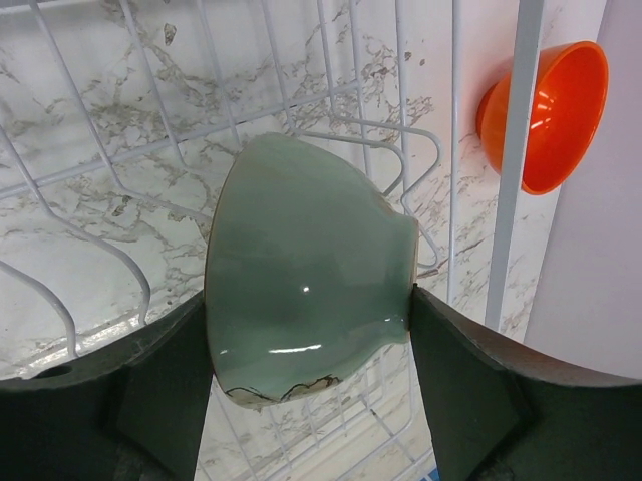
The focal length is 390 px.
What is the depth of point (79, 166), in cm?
18.5
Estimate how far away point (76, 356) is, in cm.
22.1
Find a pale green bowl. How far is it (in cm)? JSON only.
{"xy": [311, 266], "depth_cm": 12.3}
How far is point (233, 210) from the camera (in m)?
0.123
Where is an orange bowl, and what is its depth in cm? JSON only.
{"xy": [572, 84], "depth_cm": 30.7}
